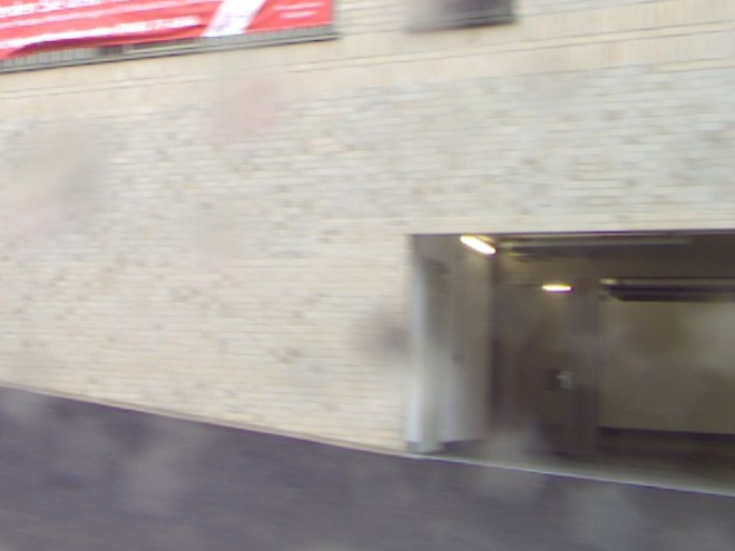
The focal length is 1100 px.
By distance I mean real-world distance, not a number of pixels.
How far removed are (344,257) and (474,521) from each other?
172 inches

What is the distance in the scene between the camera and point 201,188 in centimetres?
1302

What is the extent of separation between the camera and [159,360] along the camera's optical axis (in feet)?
42.7

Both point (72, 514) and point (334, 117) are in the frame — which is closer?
point (72, 514)

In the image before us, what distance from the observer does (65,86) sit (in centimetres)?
1369

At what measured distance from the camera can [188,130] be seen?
13112 millimetres

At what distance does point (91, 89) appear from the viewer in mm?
13573

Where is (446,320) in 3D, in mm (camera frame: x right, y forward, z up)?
(901, 14012, -539)

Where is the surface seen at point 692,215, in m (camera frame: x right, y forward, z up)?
(3.02, 11.53, 0.54)

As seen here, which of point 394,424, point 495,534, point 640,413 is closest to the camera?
point 495,534

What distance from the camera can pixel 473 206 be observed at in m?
12.1

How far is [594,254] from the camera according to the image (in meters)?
16.6

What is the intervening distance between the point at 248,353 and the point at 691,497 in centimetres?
474

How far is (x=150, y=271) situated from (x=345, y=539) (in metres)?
6.25

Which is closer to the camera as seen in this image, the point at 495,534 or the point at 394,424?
the point at 495,534

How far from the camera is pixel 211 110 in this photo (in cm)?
1310

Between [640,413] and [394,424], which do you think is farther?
[640,413]

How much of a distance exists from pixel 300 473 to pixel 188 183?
443 centimetres

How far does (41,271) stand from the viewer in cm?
1353

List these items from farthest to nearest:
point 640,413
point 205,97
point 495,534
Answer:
point 640,413, point 205,97, point 495,534

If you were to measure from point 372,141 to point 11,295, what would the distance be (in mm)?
4995

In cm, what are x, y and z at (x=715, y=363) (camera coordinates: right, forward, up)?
(667, 2368, -171)

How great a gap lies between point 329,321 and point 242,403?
4.53 feet
